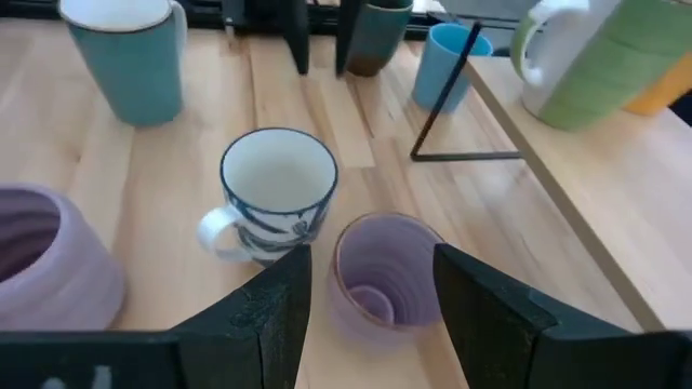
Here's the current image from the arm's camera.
For the blue-rimmed mug at (x=279, y=172) to get to the purple mug at (x=61, y=271), it must be dragged across the image to the left.
the depth move for the purple mug at (x=61, y=271) to reach the blue-rimmed mug at (x=279, y=172), relative to the camera, is farther
Vertical direction of the purple mug at (x=61, y=271) from the blue-rimmed mug at (x=279, y=172) in the frame: down
